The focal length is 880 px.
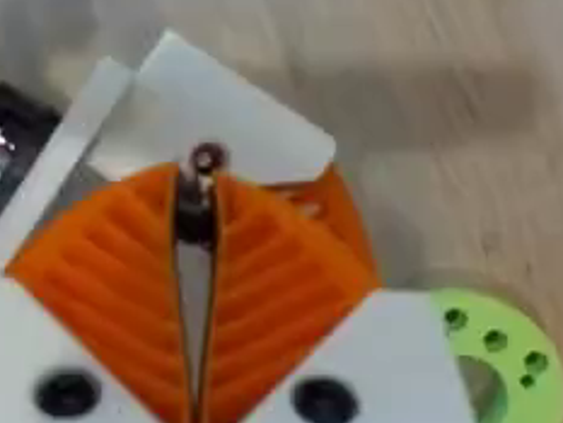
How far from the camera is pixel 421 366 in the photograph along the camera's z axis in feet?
0.42

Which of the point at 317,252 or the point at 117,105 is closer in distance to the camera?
the point at 317,252

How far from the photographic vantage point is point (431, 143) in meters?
0.40

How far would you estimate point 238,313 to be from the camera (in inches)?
5.44

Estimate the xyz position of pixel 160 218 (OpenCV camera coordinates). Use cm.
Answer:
(-2.2, 0.1, 15.7)

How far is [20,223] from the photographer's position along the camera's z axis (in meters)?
0.20

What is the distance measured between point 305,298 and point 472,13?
28.0 cm

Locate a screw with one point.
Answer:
[204,165]

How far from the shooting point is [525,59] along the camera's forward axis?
1.296 feet

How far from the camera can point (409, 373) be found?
0.411 feet

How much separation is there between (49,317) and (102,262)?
0.02 m

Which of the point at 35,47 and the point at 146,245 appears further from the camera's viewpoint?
the point at 35,47

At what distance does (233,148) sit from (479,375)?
0.23 metres

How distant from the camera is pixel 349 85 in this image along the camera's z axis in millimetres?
394

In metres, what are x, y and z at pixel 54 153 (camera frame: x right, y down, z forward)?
(-0.053, -0.013, 0.202)

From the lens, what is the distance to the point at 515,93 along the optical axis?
397 millimetres

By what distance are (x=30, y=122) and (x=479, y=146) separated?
0.810 ft

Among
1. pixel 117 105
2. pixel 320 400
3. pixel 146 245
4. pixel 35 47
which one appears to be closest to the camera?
pixel 320 400
